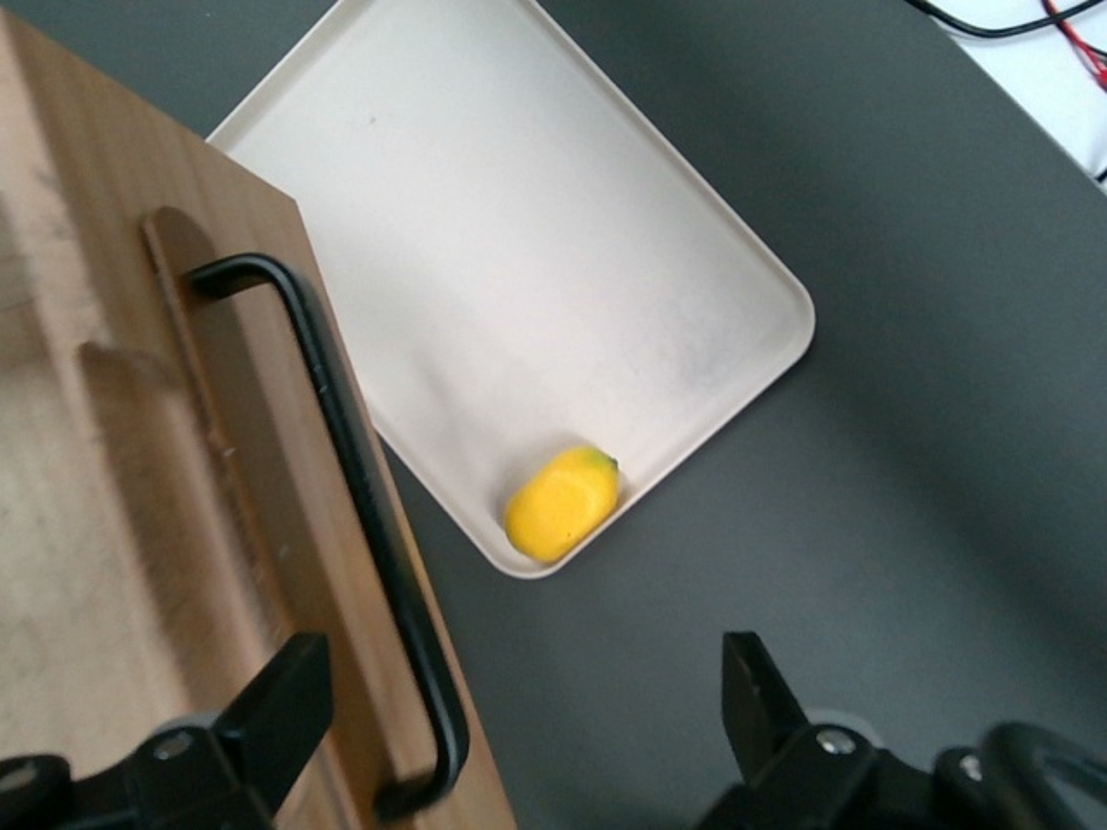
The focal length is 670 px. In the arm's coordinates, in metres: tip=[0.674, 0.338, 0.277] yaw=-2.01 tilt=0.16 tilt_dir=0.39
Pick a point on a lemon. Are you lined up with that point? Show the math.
Lemon: pixel (571, 497)
Going straight down, the gripper lands at: (597, 494)
Error right in the image ~ -0.015 m
Error up in the image ~ -0.001 m
Image right, in the arm's axes = (cos(yaw), sin(yaw)) = (cos(-2.01), sin(-2.01)) = (-0.425, -0.905)
Image up, in the arm's axes = (-sin(yaw), cos(yaw)) = (0.905, -0.425)
Move = error right * image right + error up * image up = -0.015 * (-0.425, -0.905) + (-0.001) * (0.905, -0.425) = (0.005, 0.014) m
Goal = tip + move = (0.674, 0.338) + (0.005, 0.014) = (0.679, 0.352) m
Length of the move = sqrt(0.005**2 + 0.014**2) = 0.015 m
Lined up (within 0.02 m)? 0.015 < 0.02, so yes
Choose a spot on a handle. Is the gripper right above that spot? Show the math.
Handle: pixel (232, 275)
Going straight down, the gripper lands at: (597, 494)
Error right in the image ~ -0.085 m
Error up in the image ~ 0.094 m
Image right, in the arm's axes = (cos(yaw), sin(yaw)) = (cos(-2.01), sin(-2.01)) = (-0.425, -0.905)
Image up, in the arm's axes = (-sin(yaw), cos(yaw)) = (0.905, -0.425)
Move = error right * image right + error up * image up = -0.085 * (-0.425, -0.905) + 0.094 * (0.905, -0.425) = (0.121, 0.037) m
Goal = tip + move = (0.674, 0.338) + (0.121, 0.037) = (0.795, 0.375) m
Length of the move = sqrt(0.121**2 + 0.037**2) = 0.127 m
Lined up (within 0.02 m)? 0.127 >= 0.02, so no
